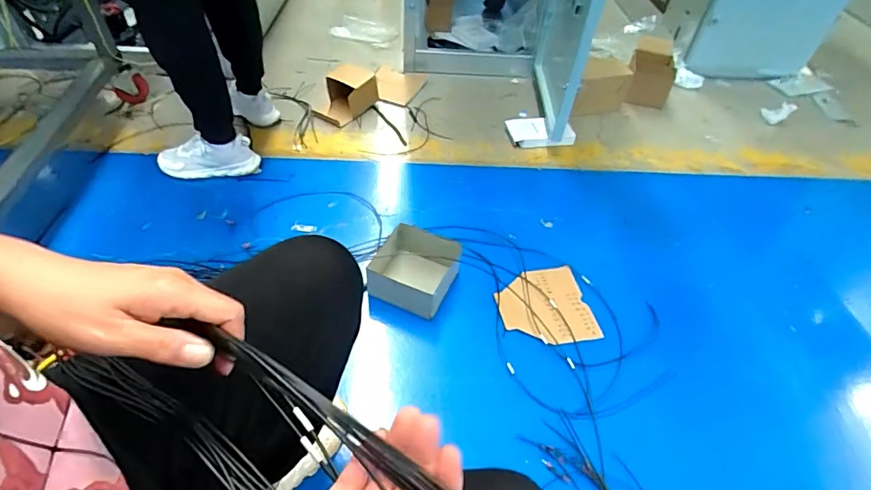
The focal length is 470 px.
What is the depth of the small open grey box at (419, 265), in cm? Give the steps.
Edge pixels: (374, 254), (450, 285)
Physical size ≈ 17.9 cm
Apparent size = √((450 - 374)² + (285 - 254)²) = 82 px
Depth = focal length × physical size / apparent size = 470 × 17.9 / 82 = 102.6 cm
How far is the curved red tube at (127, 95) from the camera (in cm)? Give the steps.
Edge pixels: (119, 98), (147, 81)
Physical size ≈ 9.8 cm
Apparent size = √((147 - 119)² + (98 - 81)²) = 33 px
Depth = focal length × physical size / apparent size = 470 × 9.8 / 33 = 139.6 cm
